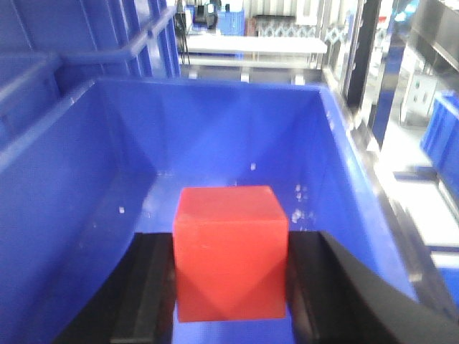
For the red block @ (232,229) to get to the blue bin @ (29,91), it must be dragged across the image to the left.
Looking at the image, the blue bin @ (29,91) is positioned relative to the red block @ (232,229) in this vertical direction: up.
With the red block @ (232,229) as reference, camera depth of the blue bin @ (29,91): farther.
